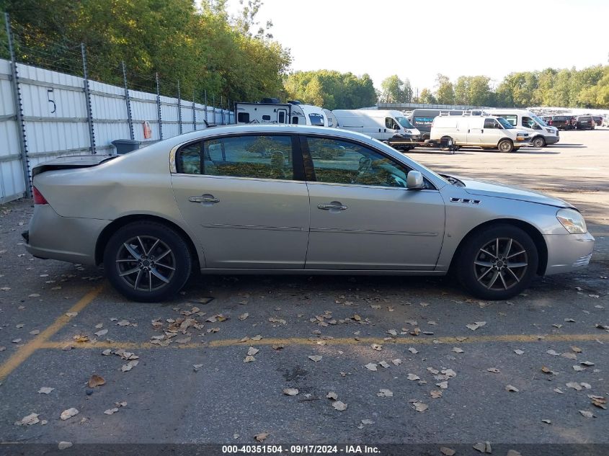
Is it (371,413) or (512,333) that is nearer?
(371,413)

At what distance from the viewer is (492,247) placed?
5.12 m

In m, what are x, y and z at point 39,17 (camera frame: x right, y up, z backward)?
(-9.77, 7.77, -19.67)

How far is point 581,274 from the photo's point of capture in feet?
20.3

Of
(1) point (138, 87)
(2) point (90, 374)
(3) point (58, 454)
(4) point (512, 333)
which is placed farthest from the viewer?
(1) point (138, 87)

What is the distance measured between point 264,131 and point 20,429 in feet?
10.5

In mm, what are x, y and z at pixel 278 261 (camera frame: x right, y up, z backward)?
(-245, -313, -5031)

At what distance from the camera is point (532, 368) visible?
12.7 feet

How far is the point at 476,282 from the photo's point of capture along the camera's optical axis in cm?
513

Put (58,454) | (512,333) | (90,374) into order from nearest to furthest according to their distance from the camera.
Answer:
(58,454) → (90,374) → (512,333)

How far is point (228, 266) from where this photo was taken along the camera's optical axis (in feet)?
16.5

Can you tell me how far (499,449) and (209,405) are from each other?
5.61 ft

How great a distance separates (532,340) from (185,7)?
28815mm

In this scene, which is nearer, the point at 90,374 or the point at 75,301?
the point at 90,374

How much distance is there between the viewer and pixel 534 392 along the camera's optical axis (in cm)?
352

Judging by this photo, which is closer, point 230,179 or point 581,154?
point 230,179

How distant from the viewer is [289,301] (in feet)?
16.9

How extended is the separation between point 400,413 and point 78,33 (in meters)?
23.0

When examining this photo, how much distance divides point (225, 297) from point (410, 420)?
2541 millimetres

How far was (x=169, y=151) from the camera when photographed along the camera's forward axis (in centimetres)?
500

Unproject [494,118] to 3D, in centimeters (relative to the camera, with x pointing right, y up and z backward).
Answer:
(1122, 646, -3141)

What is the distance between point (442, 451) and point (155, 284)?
305 centimetres

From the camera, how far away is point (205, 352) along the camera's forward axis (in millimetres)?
4039
